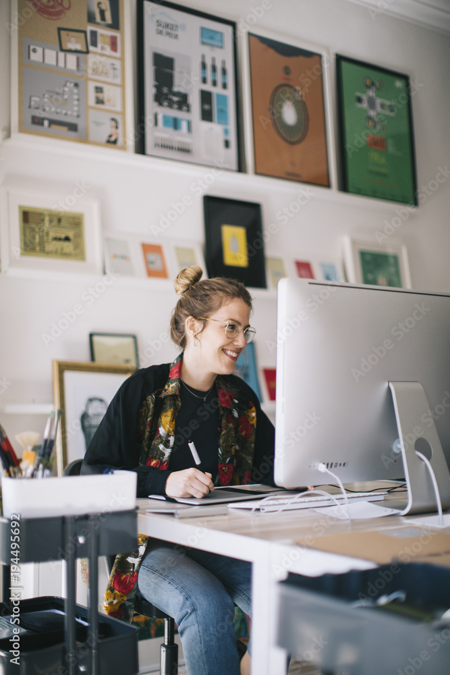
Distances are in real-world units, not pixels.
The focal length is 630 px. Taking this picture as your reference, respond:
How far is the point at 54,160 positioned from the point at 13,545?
6.30ft

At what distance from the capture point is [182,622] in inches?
49.7

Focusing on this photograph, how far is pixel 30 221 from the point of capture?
241cm

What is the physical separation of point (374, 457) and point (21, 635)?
0.74 meters

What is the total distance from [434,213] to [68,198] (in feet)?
6.98

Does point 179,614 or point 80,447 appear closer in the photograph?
point 179,614

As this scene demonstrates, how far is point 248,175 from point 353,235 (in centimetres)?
73

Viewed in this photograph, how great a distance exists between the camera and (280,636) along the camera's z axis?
74cm

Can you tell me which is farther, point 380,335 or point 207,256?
point 207,256

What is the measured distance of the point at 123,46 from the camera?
2688 millimetres

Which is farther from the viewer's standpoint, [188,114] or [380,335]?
[188,114]

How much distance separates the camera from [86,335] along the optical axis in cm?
251

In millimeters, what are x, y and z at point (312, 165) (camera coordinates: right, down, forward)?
(442, -876, 3180)

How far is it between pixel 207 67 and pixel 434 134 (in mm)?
1502

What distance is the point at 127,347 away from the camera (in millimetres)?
2578

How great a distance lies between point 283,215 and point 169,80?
32.3 inches

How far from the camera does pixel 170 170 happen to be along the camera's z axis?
2742 millimetres

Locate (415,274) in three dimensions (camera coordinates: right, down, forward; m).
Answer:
(1.06, -0.35, 3.48)

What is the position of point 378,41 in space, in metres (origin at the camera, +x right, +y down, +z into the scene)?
(0.86, -1.66, 3.51)

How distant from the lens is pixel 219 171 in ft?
9.36

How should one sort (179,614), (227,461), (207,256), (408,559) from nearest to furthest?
(408,559) < (179,614) < (227,461) < (207,256)

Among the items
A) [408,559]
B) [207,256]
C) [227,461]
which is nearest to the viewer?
[408,559]

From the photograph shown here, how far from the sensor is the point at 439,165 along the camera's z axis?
12.0ft
